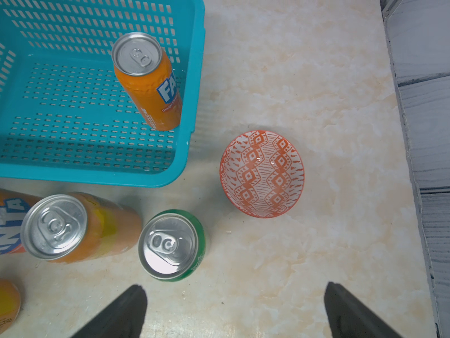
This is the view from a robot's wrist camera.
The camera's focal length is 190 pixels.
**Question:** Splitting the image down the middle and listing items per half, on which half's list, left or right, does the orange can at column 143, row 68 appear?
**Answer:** left

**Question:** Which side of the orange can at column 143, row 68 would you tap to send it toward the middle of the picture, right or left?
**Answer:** left

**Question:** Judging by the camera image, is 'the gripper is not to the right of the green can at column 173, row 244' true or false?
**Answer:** false

